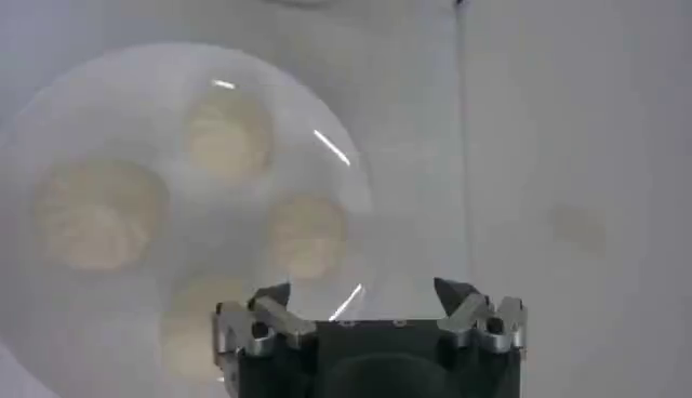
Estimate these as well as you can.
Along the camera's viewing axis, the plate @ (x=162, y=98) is 301 millimetres out.
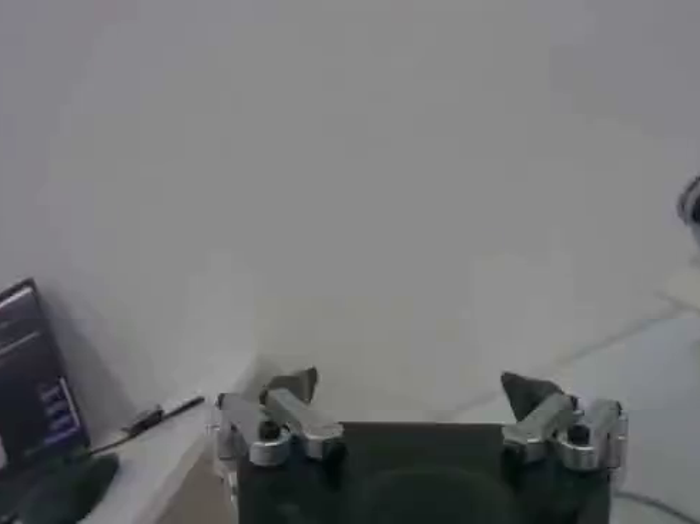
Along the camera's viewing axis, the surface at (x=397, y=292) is 652 millimetres out.
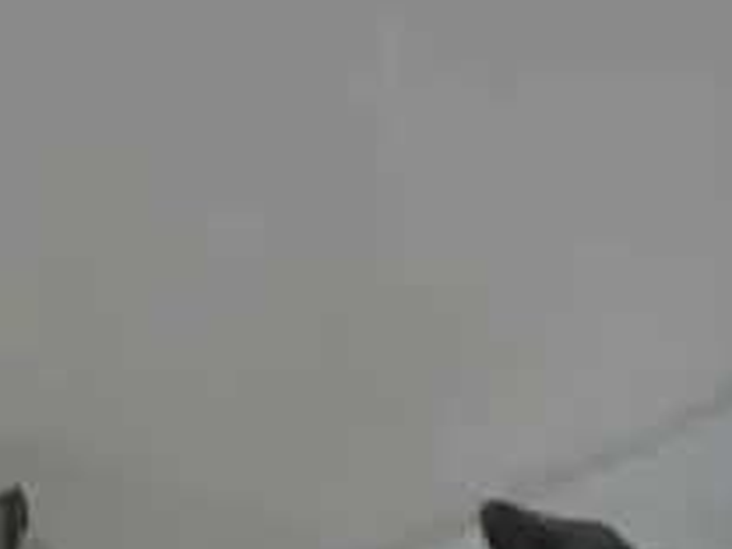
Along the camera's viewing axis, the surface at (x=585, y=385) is 685 millimetres out.
